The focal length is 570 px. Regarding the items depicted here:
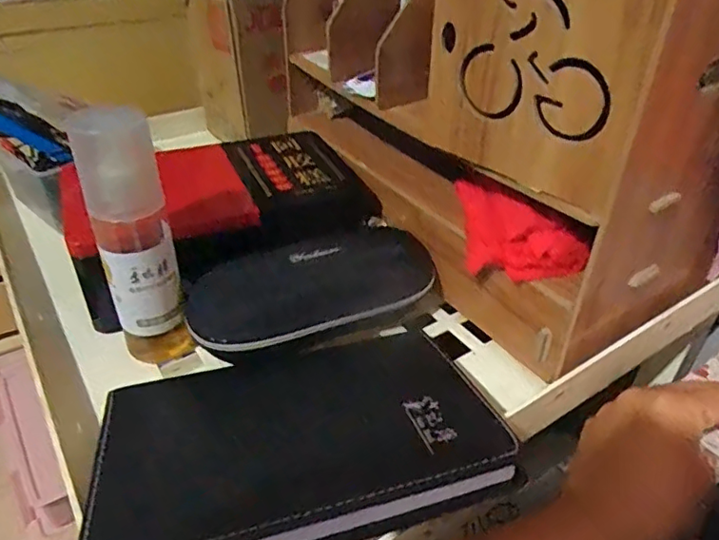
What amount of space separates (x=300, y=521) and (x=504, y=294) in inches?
8.95

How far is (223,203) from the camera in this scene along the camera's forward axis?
14.71 inches

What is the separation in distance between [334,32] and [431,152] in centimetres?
12.9

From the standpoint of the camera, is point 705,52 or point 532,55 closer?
point 705,52

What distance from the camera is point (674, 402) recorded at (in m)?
0.320

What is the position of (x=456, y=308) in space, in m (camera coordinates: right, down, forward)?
(0.070, 0.028, 0.412)

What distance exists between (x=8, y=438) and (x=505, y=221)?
1.150 metres

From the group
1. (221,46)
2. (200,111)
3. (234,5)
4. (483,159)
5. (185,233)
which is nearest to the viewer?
(483,159)

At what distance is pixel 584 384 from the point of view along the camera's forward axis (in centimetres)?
34.1

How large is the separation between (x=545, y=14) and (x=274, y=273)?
20.6 cm

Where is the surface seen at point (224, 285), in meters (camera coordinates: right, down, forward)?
(-0.084, 0.010, 0.355)

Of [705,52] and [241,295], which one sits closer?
[705,52]

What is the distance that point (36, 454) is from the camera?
113.5 cm

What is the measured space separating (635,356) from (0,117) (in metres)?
0.480

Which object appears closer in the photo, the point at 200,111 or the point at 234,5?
the point at 234,5

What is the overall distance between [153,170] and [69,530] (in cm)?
81.0

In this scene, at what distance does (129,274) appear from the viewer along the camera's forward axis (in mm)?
314

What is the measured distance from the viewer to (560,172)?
295 mm

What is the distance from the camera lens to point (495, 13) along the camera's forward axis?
0.931 ft

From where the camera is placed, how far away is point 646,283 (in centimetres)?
34.1

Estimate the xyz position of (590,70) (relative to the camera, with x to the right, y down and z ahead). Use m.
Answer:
(0.106, -0.092, 0.262)

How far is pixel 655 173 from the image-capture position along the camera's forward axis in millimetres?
281

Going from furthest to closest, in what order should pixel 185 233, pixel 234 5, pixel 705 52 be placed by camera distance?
pixel 234 5, pixel 185 233, pixel 705 52
